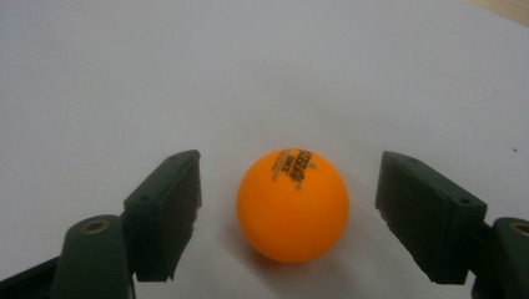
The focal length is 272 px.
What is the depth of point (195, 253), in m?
0.111
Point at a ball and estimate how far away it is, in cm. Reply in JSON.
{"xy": [293, 203], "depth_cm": 8.4}
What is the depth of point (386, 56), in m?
0.172
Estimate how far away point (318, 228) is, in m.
0.085
